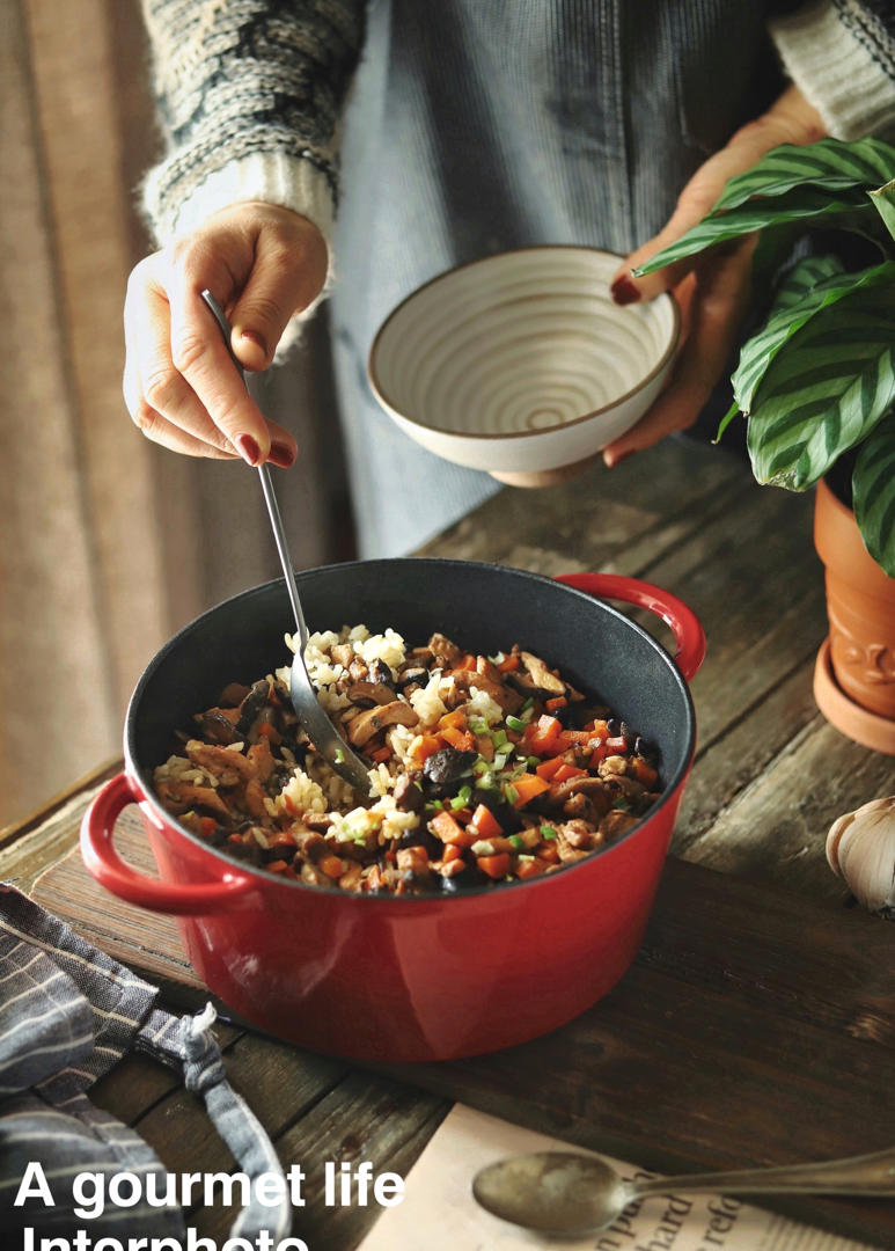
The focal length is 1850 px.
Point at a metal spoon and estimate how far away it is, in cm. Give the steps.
Pixel: (300, 674)
Endpoints: (210, 292), (360, 795)
Span in the image = sqrt((360 - 210)^2 + (795 - 292)^2) = 525 px
Physical span: about 21.4 cm
Distance = focal length * physical span / span in the image = 1850 * 21.4 / 525 = 75.4 cm
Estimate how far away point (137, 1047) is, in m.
0.699
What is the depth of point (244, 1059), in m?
0.698
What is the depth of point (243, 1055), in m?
0.699
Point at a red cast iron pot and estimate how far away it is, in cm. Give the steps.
Pixel: (411, 941)
Endpoints: (186, 946), (702, 656)
Span in the image = sqrt((702 - 186)^2 + (946 - 656)^2) = 592 px
Physical span: about 21.8 cm
Distance = focal length * physical span / span in the image = 1850 * 21.8 / 592 = 68.1 cm
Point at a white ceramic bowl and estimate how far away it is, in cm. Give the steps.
Pixel: (521, 360)
Endpoints: (372, 383), (676, 338)
Span in the image = sqrt((676 - 372)^2 + (383 - 338)^2) = 307 px
Physical span: about 15.6 cm
Distance = focal length * physical span / span in the image = 1850 * 15.6 / 307 = 94.0 cm
